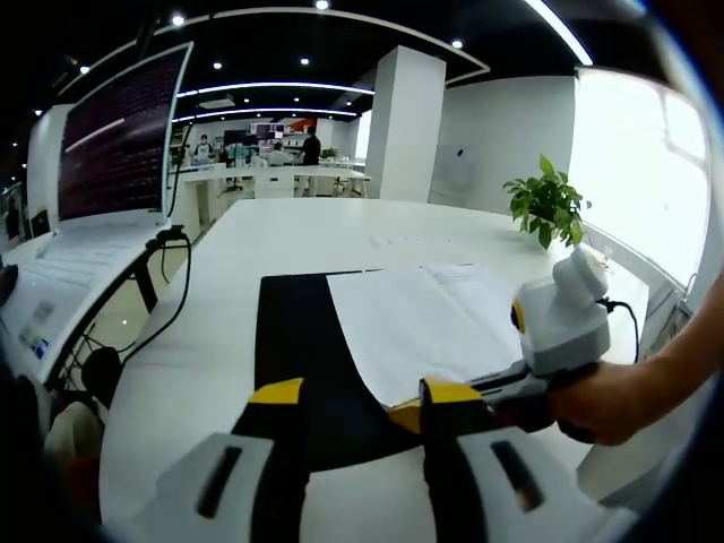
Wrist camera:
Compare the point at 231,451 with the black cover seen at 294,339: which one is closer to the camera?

Of the point at 231,451 and the black cover seen at 294,339, the one in front from the camera's view is the point at 231,451.

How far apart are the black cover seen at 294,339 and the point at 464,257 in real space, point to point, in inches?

The segment joining the black cover seen at 294,339 and the point at 464,257 has a length of 18.5 inches.

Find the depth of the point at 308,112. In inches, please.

Along the camera's viewing axis, the point at 308,112 is 223.3 inches out.

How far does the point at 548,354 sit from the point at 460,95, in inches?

The point at 460,95 and the point at 548,354 sit about 167.8 inches from each other.

